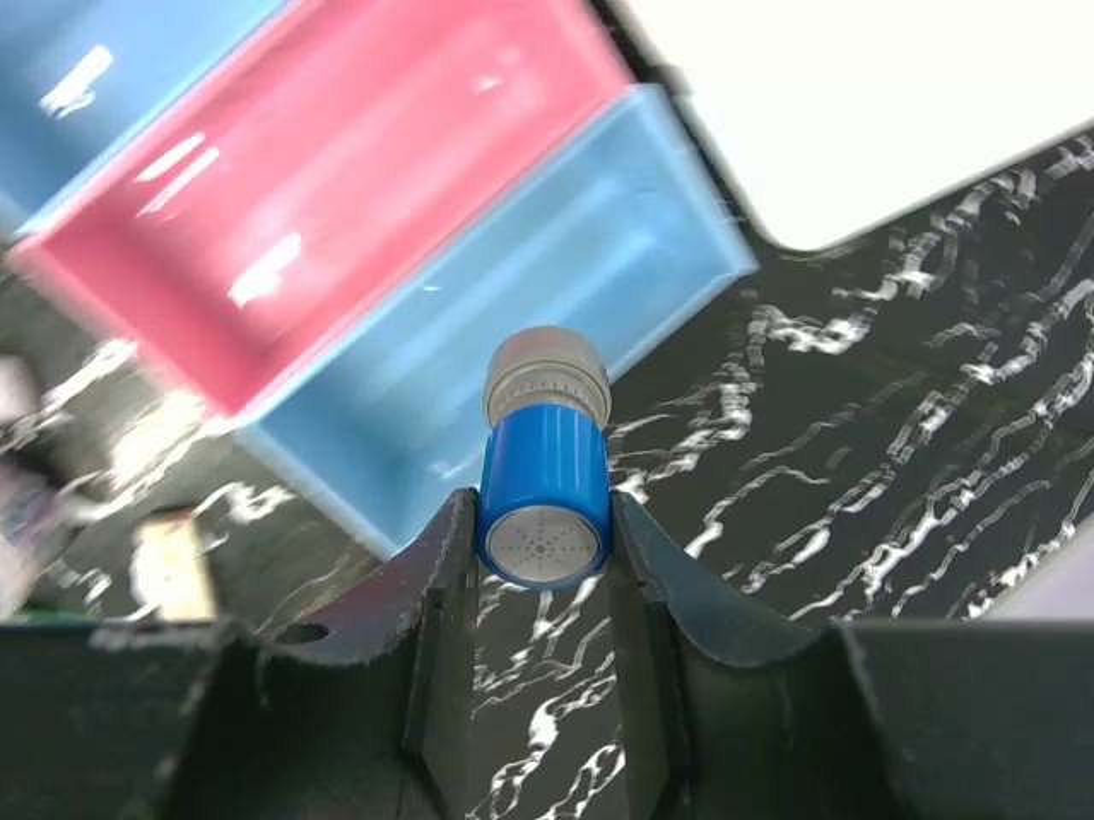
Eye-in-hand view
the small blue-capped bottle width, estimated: 2.5cm
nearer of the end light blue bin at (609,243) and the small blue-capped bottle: the small blue-capped bottle
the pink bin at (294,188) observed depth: 25.6cm
